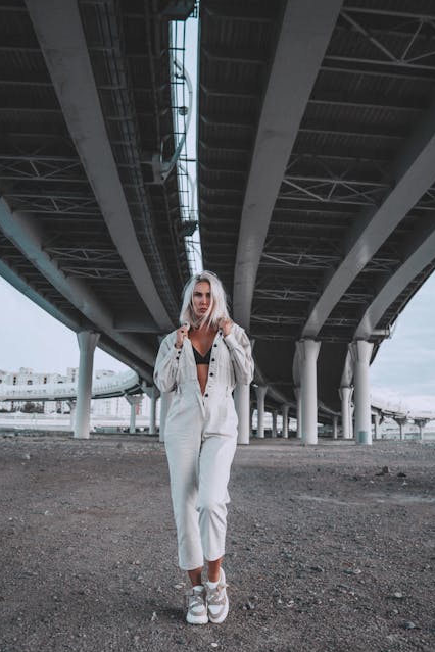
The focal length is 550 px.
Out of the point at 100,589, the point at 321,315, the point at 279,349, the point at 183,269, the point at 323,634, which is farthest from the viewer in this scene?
the point at 279,349

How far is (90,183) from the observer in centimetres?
1835

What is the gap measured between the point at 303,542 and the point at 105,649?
3.47m

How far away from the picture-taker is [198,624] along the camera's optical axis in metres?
3.44

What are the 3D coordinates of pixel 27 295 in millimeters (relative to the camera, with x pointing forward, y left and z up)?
(36728, 12778, 2061)

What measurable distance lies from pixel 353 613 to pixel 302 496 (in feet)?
22.6

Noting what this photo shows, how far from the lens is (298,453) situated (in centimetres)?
2782

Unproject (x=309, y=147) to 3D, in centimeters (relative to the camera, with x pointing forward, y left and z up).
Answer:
(1878, -315, 611)

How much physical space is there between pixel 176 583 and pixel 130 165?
14.4 m

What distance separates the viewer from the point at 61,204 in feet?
75.3

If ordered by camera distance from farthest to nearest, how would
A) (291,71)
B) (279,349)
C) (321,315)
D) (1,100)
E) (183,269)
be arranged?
1. (279,349)
2. (321,315)
3. (183,269)
4. (1,100)
5. (291,71)

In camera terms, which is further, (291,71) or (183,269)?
(183,269)

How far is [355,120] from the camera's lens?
676 inches

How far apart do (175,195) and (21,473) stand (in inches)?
473

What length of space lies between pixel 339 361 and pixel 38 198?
157ft

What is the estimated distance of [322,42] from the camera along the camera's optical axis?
11.7m

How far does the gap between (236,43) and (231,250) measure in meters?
14.4

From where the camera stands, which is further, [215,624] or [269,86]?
[269,86]

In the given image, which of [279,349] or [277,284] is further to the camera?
[279,349]

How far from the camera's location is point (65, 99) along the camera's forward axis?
13788 millimetres

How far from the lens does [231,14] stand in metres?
12.2

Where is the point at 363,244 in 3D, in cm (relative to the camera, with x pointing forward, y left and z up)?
(2434, -638, 359)

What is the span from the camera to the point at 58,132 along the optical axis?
690 inches
